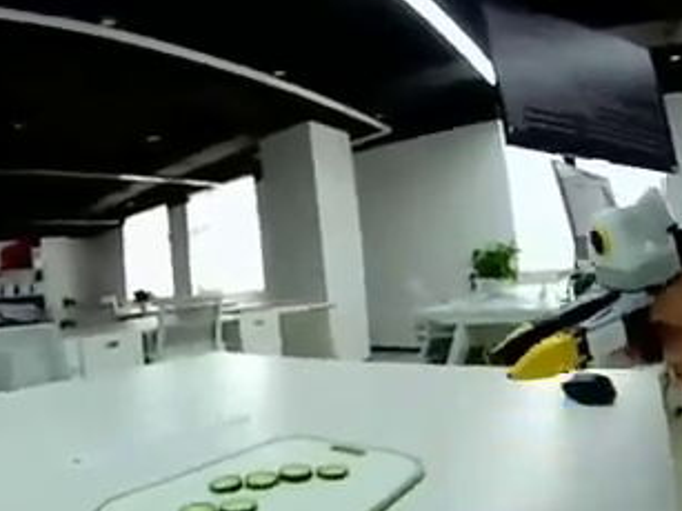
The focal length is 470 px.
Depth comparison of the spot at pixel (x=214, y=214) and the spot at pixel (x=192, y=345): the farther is the spot at pixel (x=214, y=214).
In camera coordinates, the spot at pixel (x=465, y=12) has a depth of 3.03 m.
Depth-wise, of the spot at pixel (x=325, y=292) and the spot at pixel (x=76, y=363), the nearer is the spot at pixel (x=76, y=363).
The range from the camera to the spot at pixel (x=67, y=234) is 5.35 m.
